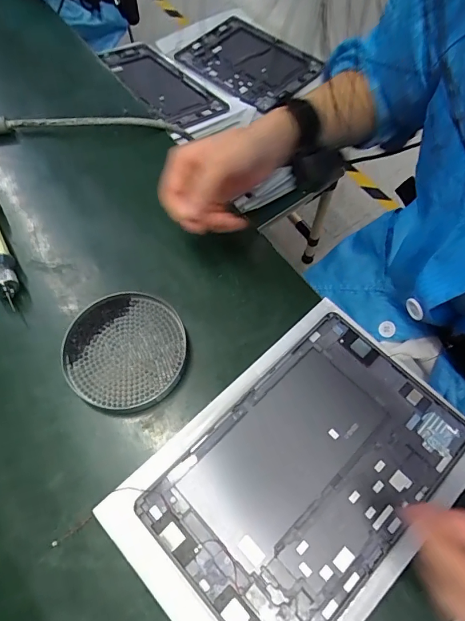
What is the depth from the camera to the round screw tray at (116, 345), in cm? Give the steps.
Edges: (61, 352), (187, 352)
Real size parallel to the image plane ≈ 12.0 cm
Size in pixels = 187 - 61 = 126 px
Focal length ≈ 420 px
Distance = focal length * real size / size in pixels = 420 * 12.0 / 126 = 40.0 cm
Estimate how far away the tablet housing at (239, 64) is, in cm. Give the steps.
Edges: (174, 55), (323, 67)
Real size parallel to the image plane ≈ 28.7 cm
Size in pixels = sqrt((323 - 174)^2 + (67 - 55)^2) = 149 px
Distance = focal length * real size / size in pixels = 420 * 28.7 / 149 = 80.9 cm
